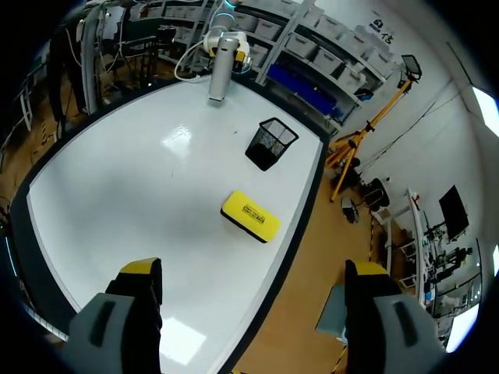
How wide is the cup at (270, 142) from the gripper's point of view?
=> 7.7 cm
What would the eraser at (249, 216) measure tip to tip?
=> 11.2 cm
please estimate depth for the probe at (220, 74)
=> 33.7 cm
